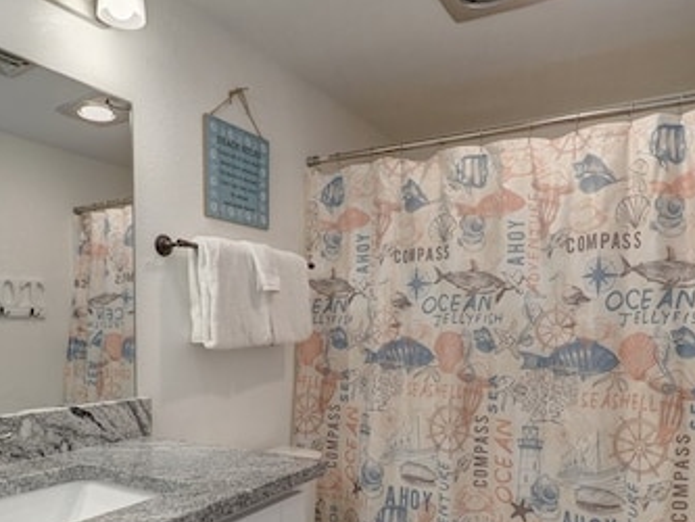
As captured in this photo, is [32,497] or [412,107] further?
[412,107]

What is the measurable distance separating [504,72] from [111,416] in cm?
189

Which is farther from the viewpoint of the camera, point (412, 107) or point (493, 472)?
point (412, 107)

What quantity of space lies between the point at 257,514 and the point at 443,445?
3.21ft

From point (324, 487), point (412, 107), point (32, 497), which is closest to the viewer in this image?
point (32, 497)

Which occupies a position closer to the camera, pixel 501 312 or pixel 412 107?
pixel 501 312

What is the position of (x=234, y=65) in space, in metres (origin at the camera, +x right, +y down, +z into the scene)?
(-0.38, -0.63, 1.98)

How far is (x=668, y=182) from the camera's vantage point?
1.68 metres

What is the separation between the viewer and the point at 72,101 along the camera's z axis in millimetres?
1453

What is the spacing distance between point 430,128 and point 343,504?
1843 mm

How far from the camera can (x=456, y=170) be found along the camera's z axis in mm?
2001

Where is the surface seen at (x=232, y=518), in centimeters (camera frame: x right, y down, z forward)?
(-22, 49, 97)

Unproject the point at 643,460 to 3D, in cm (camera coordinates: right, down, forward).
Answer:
(85, 58, 156)

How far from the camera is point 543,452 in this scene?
1709 millimetres

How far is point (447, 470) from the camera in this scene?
1.83 metres

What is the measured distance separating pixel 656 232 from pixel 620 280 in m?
0.16

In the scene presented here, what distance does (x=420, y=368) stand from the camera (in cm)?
194

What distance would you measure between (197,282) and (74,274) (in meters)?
0.36

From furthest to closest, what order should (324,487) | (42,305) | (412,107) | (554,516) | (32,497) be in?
(412,107) > (324,487) > (554,516) > (42,305) > (32,497)

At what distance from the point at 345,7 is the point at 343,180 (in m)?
0.59

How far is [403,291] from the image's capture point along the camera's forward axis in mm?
2019

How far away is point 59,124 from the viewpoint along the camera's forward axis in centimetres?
143

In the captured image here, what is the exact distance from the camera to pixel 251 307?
176cm
